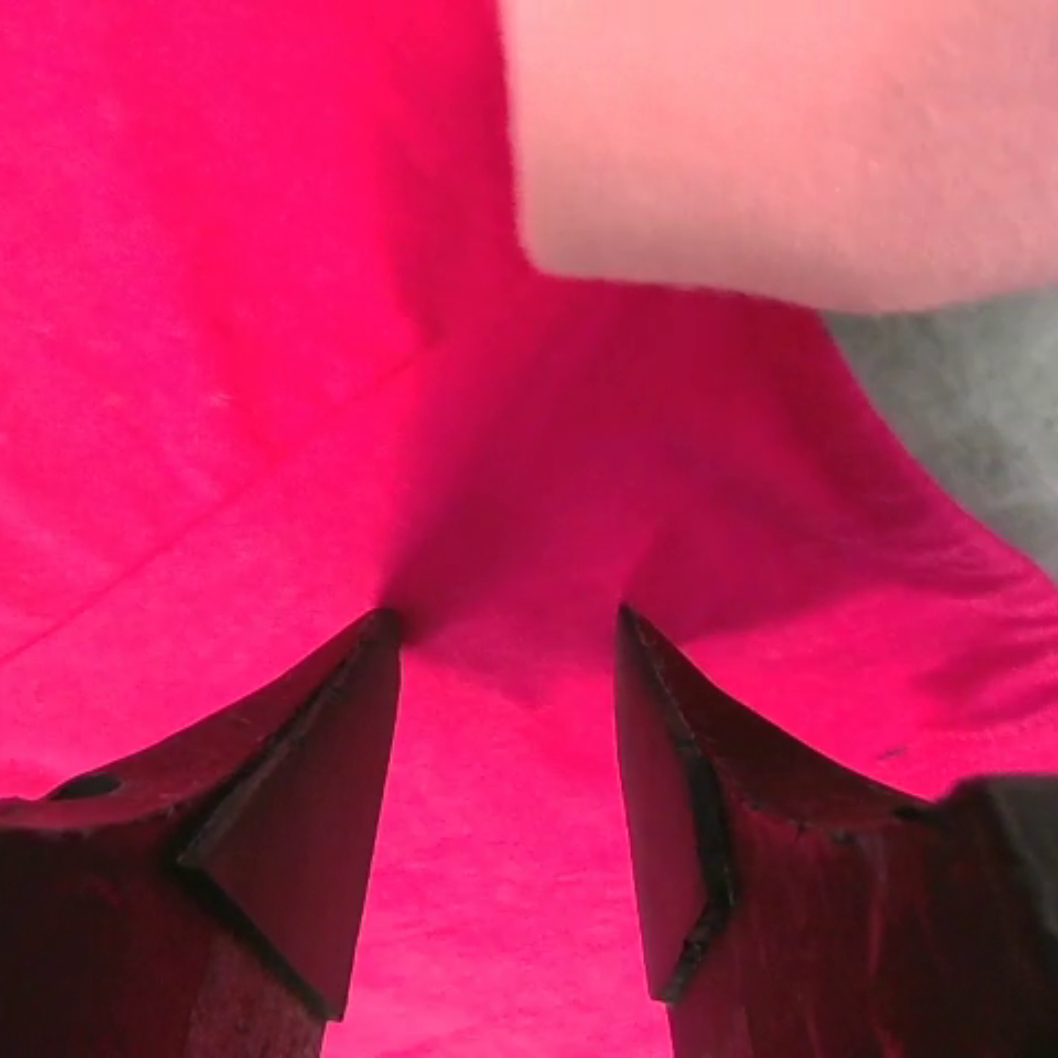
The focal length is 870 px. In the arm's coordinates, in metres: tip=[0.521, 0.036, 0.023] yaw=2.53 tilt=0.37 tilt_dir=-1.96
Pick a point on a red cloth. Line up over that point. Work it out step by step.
Red cloth: pixel (195, 364)
Where the gripper would land: (504, 625)
Offset right in the picture ≈ -0.046 m
Offset up in the picture ≈ 0.047 m
Picture right, in the arm's axes = (cos(yaw), sin(yaw)) = (cos(2.53), sin(2.53)) = (-0.819, 0.574)
Picture up, in the arm's axes = (-sin(yaw), cos(yaw)) = (-0.574, -0.819)
Move = offset right × picture right + offset up × picture up = -0.046 × (-0.819, 0.574) + 0.047 × (-0.574, -0.819) = (0.011, -0.065) m
Target = tip + move = (0.521, 0.036) + (0.011, -0.065) = (0.532, -0.029) m
Length of the move = √(0.011² + (-0.065)²) = 0.066 m
Lined up before moving (within 0.02 m)? 0.066 ≥ 0.02, so no
